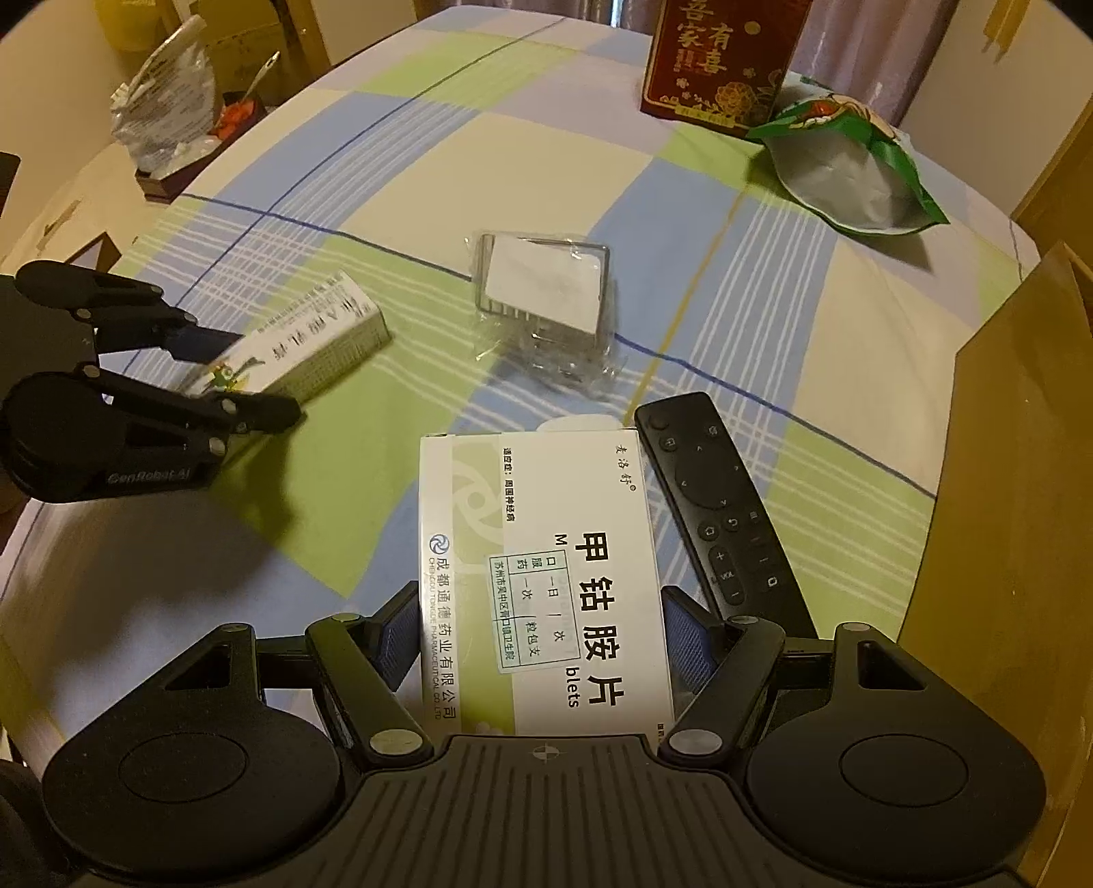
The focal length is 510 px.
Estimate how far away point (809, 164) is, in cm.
26.6
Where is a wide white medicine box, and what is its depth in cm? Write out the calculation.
Pixel: (546, 567)
Endpoints: (420, 594), (658, 587)
Span in pixels = sqrt((658 - 420)**2 + (594 - 587)**2) = 238 px
Actual span ~ 5.9 cm
Depth = focal length * actual span / span in pixels = 510 * 5.9 / 238 = 12.6 cm
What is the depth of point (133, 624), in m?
0.173
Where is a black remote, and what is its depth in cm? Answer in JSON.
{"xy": [718, 505], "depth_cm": 19.4}
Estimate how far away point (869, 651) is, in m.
0.075
